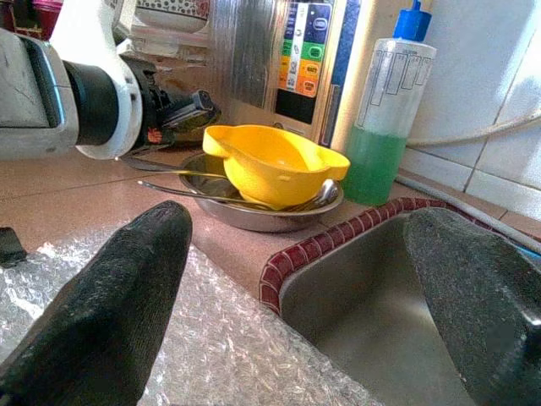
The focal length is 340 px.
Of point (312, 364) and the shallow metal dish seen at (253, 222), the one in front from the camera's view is point (312, 364).
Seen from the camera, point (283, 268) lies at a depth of 0.270 m.
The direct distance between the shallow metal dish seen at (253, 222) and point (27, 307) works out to 0.165 m.
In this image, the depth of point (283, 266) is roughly 0.272 m.
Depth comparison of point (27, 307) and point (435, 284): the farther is point (27, 307).
